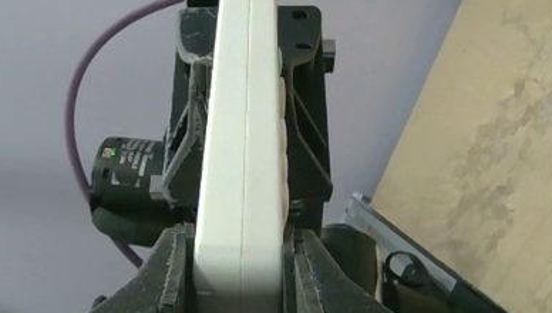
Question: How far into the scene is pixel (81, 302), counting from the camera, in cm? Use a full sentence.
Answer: Pixel (81, 302) lies at roughly 70.0 centimeters from the camera.

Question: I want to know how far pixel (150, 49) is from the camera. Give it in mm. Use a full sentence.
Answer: The z-distance from the camera to pixel (150, 49) is 664 millimeters.

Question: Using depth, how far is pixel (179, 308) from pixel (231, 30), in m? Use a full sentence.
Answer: In the real scene, pixel (179, 308) and pixel (231, 30) are separated by 0.110 meters, point to point.

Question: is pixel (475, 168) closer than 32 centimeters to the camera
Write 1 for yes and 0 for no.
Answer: 0

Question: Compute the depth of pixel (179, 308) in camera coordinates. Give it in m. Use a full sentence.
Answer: From the lens, pixel (179, 308) is about 0.106 meters away.

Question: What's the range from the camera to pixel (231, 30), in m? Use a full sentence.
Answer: In camera coordinates, pixel (231, 30) has a depth of 0.193 meters.

